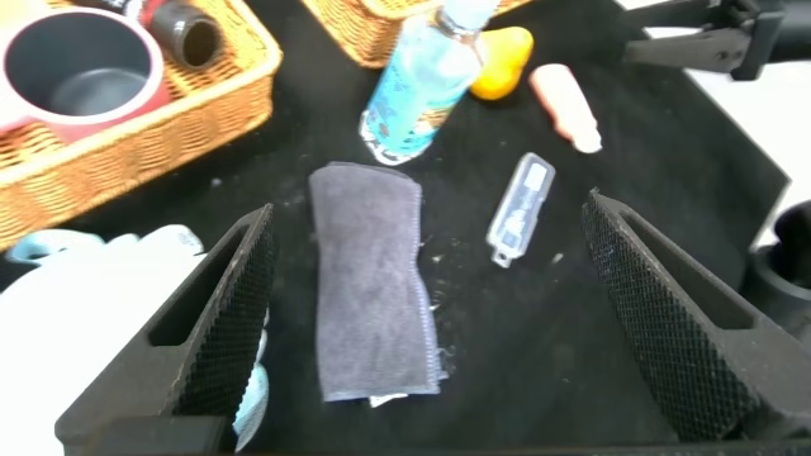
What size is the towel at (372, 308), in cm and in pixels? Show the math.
True span ~ 17.6 cm
Endpoints: (355, 163), (384, 398)
Apparent span = sqrt((384 - 355)**2 + (398 - 163)**2) = 237 px
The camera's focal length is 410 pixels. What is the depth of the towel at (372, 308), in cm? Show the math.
Distance = focal length * true span / apparent span = 410 * 17.6 / 237 = 30.4 cm
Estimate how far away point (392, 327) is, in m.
0.299
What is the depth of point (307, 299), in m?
0.309
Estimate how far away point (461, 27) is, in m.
0.275
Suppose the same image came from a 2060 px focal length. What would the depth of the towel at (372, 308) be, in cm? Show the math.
Distance = focal length * true span / apparent span = 2060 * 17.6 / 237 = 153.0 cm
